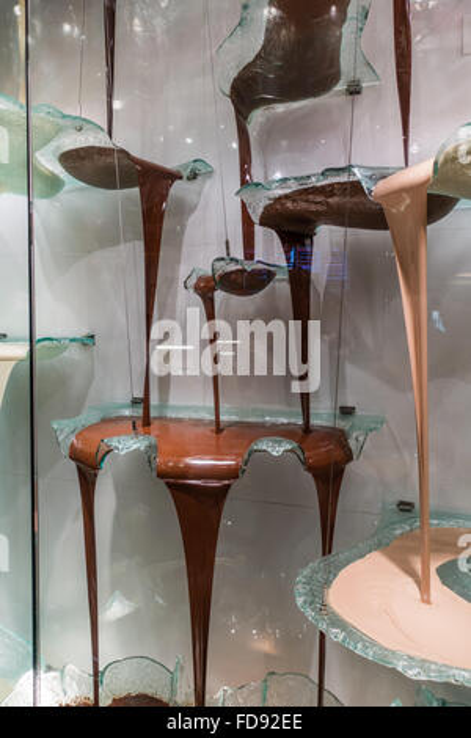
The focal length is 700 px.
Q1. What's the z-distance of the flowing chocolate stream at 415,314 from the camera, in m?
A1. 1.170 meters.

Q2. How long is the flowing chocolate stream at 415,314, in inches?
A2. 28.1 inches.

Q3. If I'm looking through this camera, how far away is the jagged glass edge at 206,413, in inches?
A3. 62.4 inches.

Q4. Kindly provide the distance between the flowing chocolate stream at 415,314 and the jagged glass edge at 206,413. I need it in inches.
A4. 23.0 inches.

